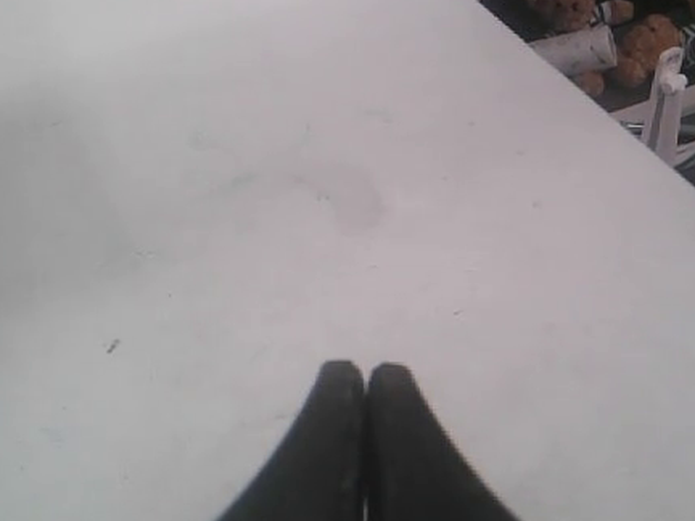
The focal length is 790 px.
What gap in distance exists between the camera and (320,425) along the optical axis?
97 mm

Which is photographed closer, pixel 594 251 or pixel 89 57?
pixel 594 251

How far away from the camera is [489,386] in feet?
0.974

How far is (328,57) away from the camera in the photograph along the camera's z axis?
1.611ft

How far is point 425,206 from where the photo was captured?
1.232ft

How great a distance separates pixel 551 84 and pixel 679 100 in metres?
0.815

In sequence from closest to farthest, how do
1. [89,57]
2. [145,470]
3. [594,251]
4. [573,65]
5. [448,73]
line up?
1. [145,470]
2. [594,251]
3. [448,73]
4. [89,57]
5. [573,65]

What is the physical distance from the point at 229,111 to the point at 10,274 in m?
0.152

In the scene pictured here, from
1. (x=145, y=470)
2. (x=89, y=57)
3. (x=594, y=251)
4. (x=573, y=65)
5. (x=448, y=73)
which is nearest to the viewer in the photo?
(x=145, y=470)

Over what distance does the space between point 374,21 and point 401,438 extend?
0.459 meters

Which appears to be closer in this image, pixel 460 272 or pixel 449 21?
pixel 460 272

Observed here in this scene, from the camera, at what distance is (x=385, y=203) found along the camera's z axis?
380 millimetres

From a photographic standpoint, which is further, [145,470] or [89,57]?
[89,57]

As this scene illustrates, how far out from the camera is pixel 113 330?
0.344 meters

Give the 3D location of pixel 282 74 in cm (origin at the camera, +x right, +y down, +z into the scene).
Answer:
(-4.0, -11.4, 48.2)

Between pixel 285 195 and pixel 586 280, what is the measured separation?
5.98 inches

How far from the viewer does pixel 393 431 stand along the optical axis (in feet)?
0.315

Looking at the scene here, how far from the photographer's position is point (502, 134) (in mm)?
408

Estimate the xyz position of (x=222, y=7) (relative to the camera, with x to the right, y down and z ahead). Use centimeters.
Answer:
(-8.9, -18.2, 56.1)

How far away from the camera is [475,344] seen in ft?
1.023

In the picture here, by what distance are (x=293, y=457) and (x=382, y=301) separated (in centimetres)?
24.6

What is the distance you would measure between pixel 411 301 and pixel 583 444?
3.59 inches

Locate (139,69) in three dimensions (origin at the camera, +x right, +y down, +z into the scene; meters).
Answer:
(-0.134, -0.123, 0.508)
